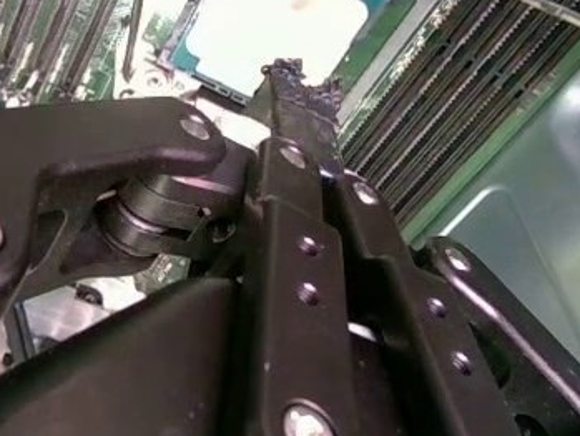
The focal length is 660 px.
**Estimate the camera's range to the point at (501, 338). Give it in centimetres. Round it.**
~11 centimeters

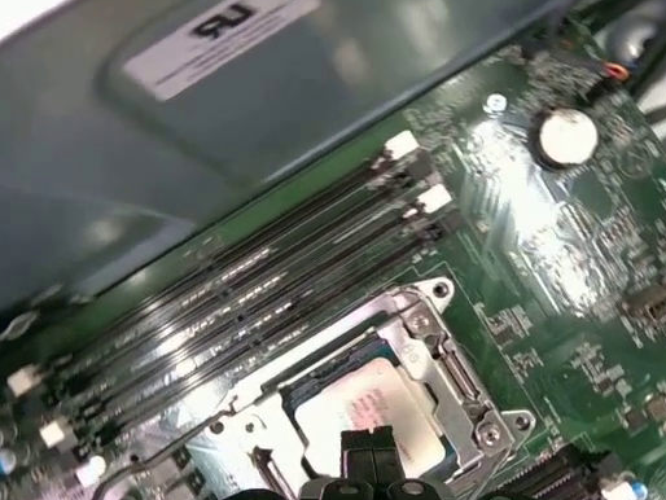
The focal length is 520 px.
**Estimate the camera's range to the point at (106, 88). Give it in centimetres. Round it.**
~7 centimeters

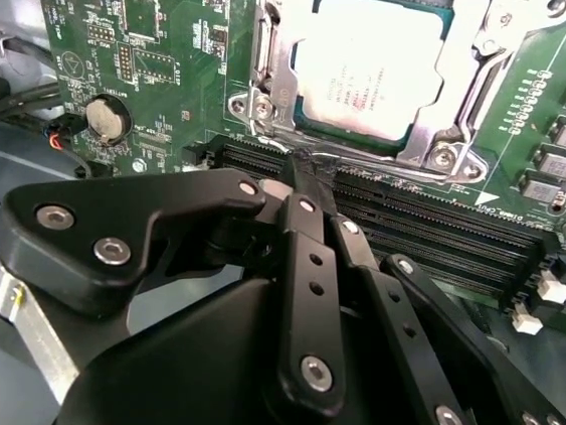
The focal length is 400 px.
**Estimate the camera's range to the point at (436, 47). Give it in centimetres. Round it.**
~12 centimeters

